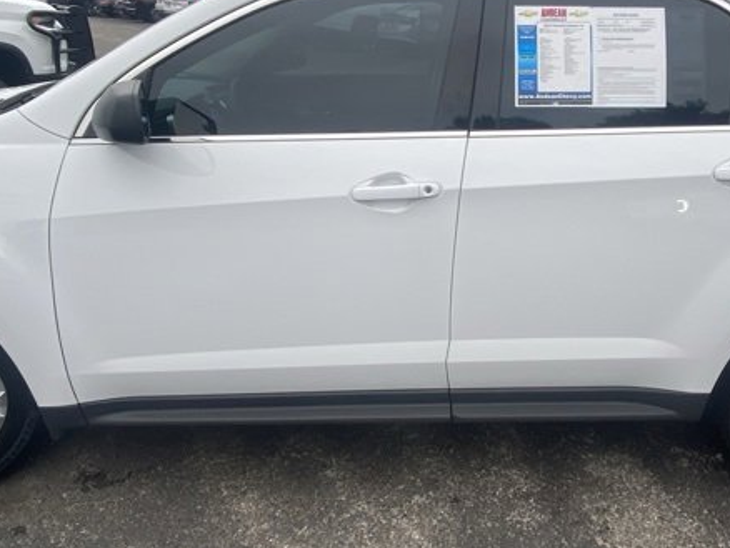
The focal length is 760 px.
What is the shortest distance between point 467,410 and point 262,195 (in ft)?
3.04

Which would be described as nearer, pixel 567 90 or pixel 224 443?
pixel 567 90

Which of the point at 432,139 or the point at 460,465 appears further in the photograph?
the point at 460,465

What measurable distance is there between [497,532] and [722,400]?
2.78 feet

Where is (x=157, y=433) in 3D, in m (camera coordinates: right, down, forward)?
(-0.76, 0.61, 3.09)

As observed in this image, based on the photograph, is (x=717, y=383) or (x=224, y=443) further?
(x=224, y=443)

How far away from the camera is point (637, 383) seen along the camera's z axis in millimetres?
2338

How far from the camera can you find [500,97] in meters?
2.21

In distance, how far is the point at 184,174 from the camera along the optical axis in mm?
2270

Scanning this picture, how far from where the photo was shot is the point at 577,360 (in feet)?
7.62

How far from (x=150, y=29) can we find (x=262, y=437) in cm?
154

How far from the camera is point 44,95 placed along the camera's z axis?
239cm

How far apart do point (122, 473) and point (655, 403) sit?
6.07 ft

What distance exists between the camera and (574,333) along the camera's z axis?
90.7 inches

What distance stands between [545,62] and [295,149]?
30.8 inches

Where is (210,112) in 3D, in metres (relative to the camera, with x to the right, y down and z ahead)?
(-0.44, -0.49, 2.34)

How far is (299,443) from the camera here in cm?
299

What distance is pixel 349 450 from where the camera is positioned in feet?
9.61

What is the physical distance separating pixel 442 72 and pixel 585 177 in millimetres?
533

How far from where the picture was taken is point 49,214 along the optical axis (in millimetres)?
2323

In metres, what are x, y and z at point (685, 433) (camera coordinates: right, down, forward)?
(1.30, 0.64, 2.95)
